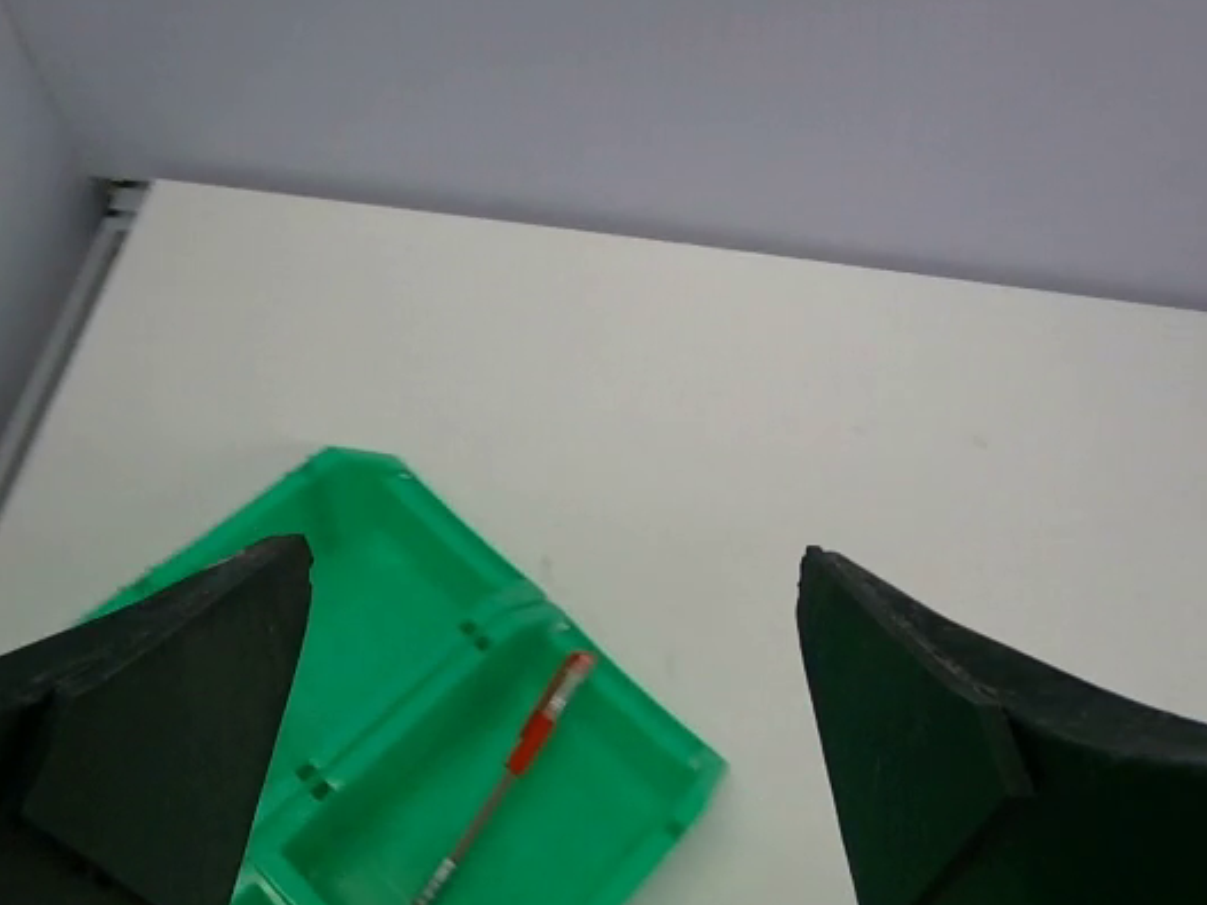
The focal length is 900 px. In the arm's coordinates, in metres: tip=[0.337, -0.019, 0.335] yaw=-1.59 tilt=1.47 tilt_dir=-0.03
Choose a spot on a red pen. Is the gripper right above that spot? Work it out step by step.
Red pen: pixel (498, 798)
Going straight down, the gripper lands at: (490, 879)
Error right in the picture ≈ 0.000 m
Error up in the picture ≈ 0.030 m
Picture right, in the arm's axes = (cos(yaw), sin(yaw)) = (cos(-1.59), sin(-1.59)) = (-0.019, -1.000)
Picture up, in the arm's axes = (-sin(yaw), cos(yaw)) = (1.000, -0.019)
Move = error right × picture right + error up × picture up = 0.000 × (-0.019, -1.000) + 0.030 × (1.000, -0.019) = (0.030, -0.001) m
Target = tip + move = (0.337, -0.019) + (0.030, -0.001) = (0.367, -0.020) m
Length of the move = √(0.030² + (-0.001)²) = 0.030 m
Lined up (within 0.02 m)? 0.030 ≥ 0.02, so no
